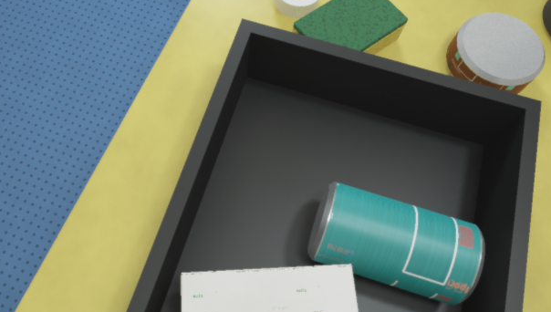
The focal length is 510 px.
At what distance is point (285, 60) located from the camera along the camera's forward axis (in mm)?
463

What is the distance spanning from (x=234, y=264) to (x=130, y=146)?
0.484ft

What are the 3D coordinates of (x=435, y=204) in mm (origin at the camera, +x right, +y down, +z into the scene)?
(143, 44, 471)

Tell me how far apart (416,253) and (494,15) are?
0.907 ft

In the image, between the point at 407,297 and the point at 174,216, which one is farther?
the point at 407,297

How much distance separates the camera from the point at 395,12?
0.516m

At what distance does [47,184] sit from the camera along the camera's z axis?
119.2 cm

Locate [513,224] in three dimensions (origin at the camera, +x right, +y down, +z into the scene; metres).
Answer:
(0.176, 0.051, 0.393)

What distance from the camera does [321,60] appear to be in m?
0.449

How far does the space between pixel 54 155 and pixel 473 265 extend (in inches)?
43.01

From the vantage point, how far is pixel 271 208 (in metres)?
0.453

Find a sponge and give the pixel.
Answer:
(355, 20)

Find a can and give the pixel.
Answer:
[496,52]

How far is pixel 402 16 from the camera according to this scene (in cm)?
51.5

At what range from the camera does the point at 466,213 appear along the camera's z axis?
0.470 m

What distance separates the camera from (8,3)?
1.390 m

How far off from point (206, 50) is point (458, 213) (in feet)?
0.943
